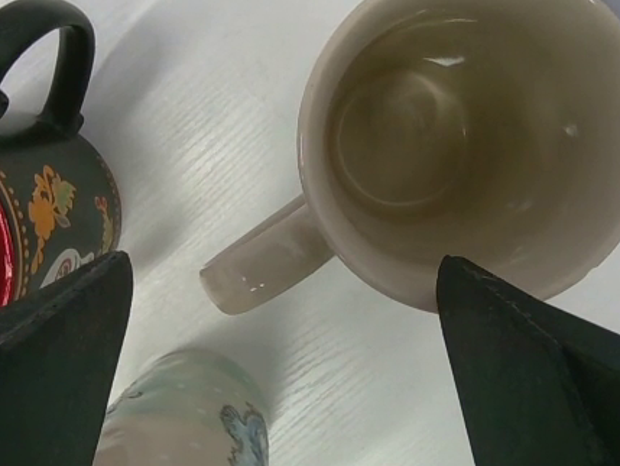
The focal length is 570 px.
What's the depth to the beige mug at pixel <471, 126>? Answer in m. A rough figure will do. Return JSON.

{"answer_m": 0.26}

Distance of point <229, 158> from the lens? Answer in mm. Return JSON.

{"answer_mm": 282}

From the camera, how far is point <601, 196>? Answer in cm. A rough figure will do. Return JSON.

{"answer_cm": 16}

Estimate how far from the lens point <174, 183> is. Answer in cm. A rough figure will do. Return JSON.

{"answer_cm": 28}

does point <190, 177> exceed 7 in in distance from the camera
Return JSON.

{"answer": true}

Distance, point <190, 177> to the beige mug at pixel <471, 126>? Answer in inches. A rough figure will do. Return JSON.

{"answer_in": 5}

